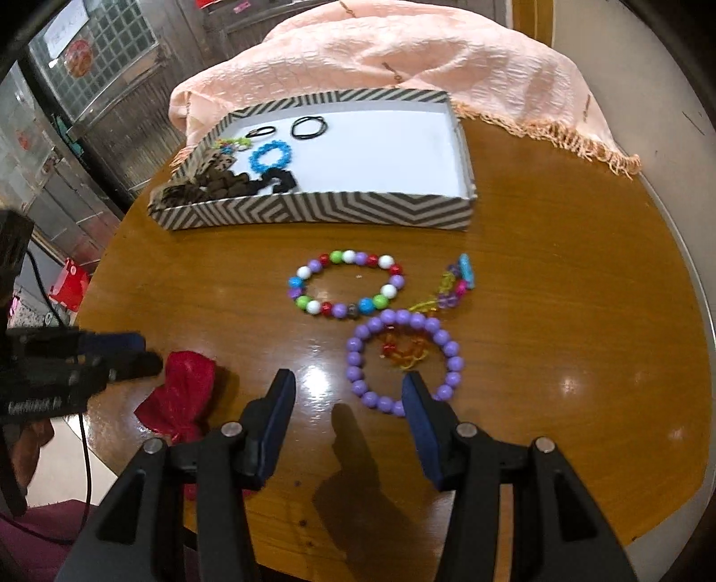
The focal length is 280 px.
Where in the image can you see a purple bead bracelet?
(354,347)

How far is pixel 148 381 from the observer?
19.2 centimetres

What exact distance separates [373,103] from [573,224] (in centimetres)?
29.0

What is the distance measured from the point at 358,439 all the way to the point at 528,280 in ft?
0.535

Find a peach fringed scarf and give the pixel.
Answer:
[403,54]

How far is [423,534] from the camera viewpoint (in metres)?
0.113

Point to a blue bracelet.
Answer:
(255, 159)

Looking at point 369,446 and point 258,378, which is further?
point 258,378

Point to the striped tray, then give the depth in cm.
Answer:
[313, 208], 20.8 cm

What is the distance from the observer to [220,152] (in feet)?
0.949

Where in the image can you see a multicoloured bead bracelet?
(340, 258)

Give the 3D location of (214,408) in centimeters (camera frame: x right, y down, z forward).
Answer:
(-9.5, 7.4, 17.2)

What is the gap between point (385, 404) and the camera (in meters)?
0.147

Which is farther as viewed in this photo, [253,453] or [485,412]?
[485,412]

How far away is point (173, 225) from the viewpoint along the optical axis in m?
0.260

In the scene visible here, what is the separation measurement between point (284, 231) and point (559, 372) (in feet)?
0.803

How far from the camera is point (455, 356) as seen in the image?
0.497 feet

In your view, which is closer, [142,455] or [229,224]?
[142,455]

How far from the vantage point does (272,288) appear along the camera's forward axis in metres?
0.208

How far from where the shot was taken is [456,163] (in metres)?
0.232

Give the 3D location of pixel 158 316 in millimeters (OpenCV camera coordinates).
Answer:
(-182, 10, 222)

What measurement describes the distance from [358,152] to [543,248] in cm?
20.9
